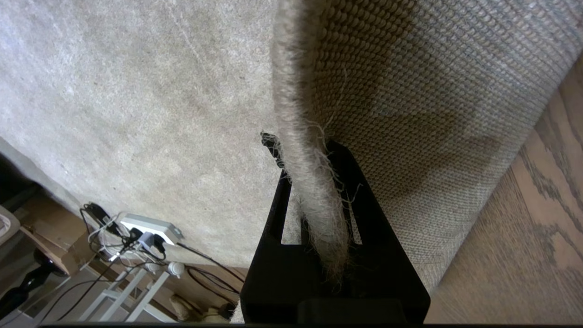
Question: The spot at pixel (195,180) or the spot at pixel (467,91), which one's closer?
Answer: the spot at pixel (467,91)

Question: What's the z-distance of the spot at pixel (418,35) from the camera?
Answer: 17.4 centimeters

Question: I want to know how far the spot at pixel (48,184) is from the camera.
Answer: 101.4 centimeters

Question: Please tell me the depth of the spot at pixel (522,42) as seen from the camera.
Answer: 17.5 centimeters

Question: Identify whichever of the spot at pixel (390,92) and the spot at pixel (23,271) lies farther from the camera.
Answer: the spot at pixel (23,271)

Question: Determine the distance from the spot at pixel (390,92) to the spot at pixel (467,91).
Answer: 5.2 centimeters

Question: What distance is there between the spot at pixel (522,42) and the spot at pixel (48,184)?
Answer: 128.0 centimeters

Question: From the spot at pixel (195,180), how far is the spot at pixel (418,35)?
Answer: 45.1 centimeters

